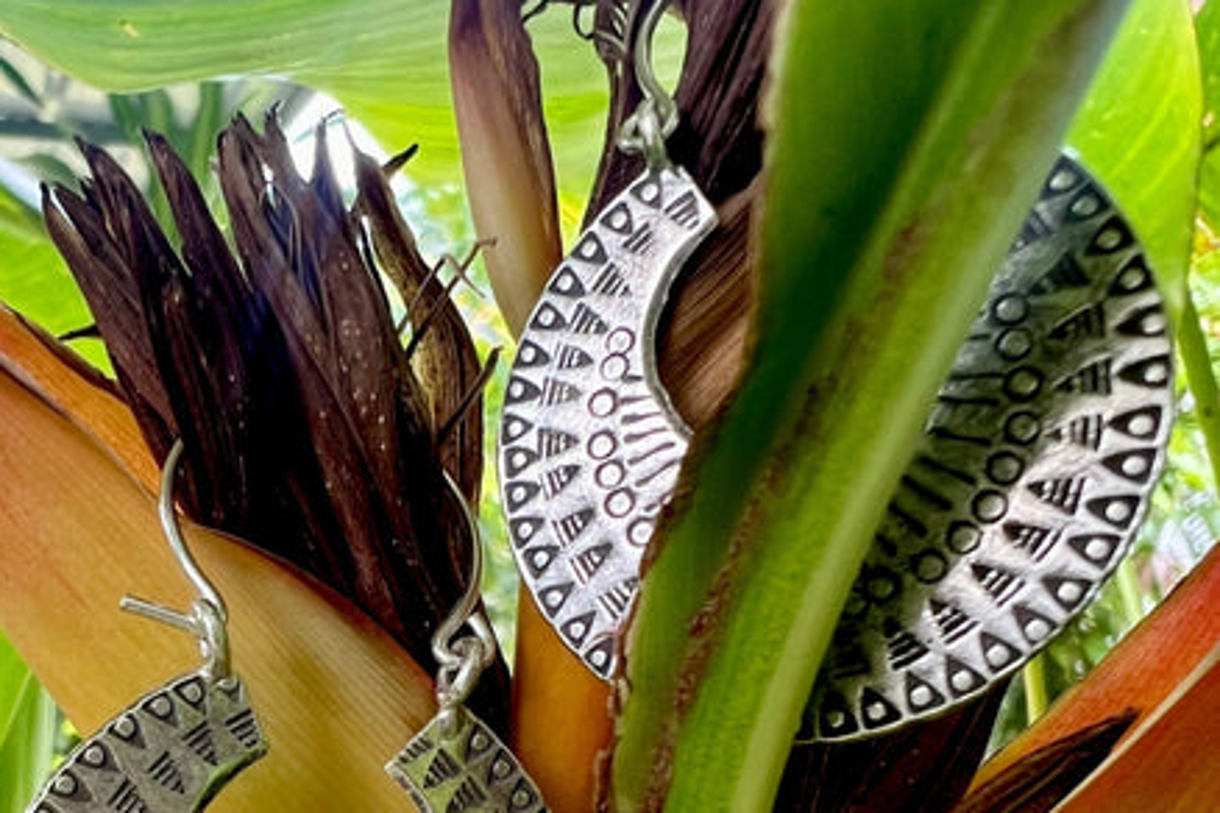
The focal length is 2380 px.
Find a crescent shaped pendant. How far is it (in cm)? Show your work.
Pixel: (959, 496)
Edge pixels: (502, 452), (1165, 446)
Size in pixels = sqrt((1165 - 502)**2 + (452 - 446)**2) = 663 px
Real size ~ 4.1 cm
Distance from the camera = focal length * real size / size in pixels = 2380 * 4.1 / 663 = 14.7 cm
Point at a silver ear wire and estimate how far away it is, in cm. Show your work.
Pixel: (458, 622)
Edge pixels: (452, 477), (452, 722)
Size in pixels = 722 - 477 = 245 px
Real size ~ 1.6 cm
Distance from the camera = focal length * real size / size in pixels = 2380 * 1.6 / 245 = 15.5 cm
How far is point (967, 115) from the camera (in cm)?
11.5
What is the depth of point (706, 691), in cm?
12.5
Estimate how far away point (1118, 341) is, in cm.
14.5
